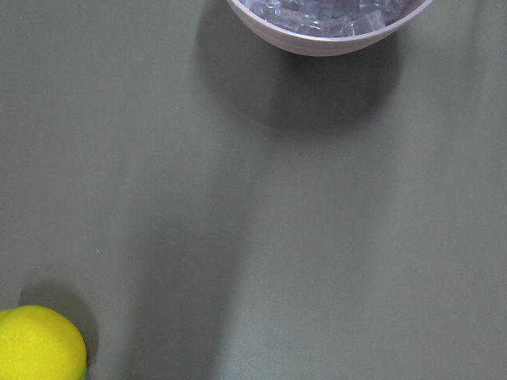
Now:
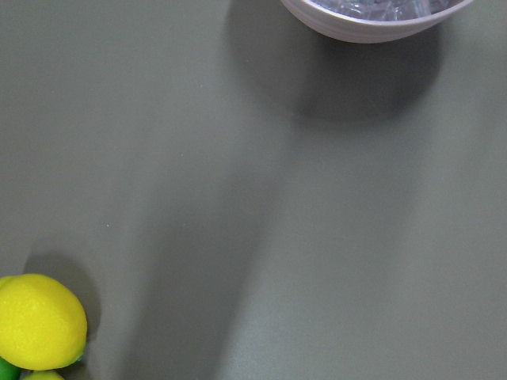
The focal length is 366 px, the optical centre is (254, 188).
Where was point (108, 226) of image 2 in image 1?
[97, 251]
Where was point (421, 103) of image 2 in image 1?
[386, 106]
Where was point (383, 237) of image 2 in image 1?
[362, 237]
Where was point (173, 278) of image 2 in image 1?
[166, 295]
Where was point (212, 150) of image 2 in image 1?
[193, 168]
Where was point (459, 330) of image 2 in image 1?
[443, 317]
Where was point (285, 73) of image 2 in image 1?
[256, 88]
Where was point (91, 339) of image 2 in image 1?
[91, 363]
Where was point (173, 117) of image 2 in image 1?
[152, 140]
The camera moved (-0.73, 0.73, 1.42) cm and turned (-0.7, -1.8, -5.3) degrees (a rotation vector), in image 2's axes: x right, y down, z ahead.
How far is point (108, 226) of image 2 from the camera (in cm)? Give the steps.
Same point in image 1: (97, 251)
Lens distortion: small
Corrected for the turn = (97, 251) rotated by (0.7, 1.8, 5.3) degrees = (106, 232)
Parallax in y = 232 - 226 = 6 px, too small to triangulate
Depth ≈ 34.9 cm
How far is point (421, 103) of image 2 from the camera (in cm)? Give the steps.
Same point in image 1: (386, 106)
Lens distortion: small
Corrected for the turn = (386, 106) rotated by (0.7, 1.8, 5.3) degrees = (407, 114)
Parallax in x = 407 - 421 = -14 px
Pixels from centre = 407 - 254 = 153 px
Depth = (focal length * move right - pixels from centre * move ahead) / parallax = (366 * (-0.73) - 153 * 1.42) / (-14) = (-267.18 - 217.26) / (-14) = -484.44 / (-14) = 34.6 cm
